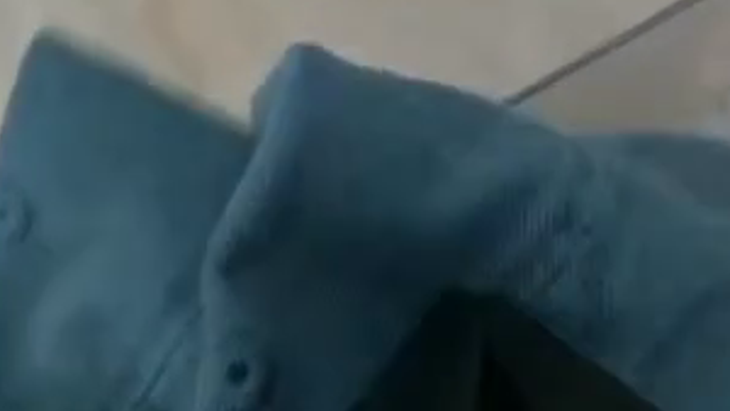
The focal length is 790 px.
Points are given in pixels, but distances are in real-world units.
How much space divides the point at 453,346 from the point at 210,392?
0.121 ft

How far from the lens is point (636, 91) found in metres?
0.237

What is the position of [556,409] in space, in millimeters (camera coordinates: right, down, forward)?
(17, 18, 71)

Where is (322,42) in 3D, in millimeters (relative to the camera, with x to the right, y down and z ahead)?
(-15, -59, 286)

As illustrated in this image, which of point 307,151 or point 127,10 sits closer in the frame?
point 307,151

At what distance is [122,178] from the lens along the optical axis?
0.402 ft

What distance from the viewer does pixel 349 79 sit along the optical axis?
0.110m

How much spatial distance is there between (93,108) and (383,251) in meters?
0.053

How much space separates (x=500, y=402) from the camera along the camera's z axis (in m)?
0.083

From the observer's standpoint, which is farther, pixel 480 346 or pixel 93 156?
pixel 93 156

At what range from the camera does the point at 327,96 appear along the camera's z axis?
0.354 ft

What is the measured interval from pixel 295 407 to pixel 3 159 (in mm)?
63

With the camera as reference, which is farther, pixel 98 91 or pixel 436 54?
pixel 436 54

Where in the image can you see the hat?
(405, 307)

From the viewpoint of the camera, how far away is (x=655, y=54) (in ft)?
0.770

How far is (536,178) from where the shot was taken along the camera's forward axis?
105 millimetres

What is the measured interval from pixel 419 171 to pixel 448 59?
16.5cm

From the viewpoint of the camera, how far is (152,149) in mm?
123
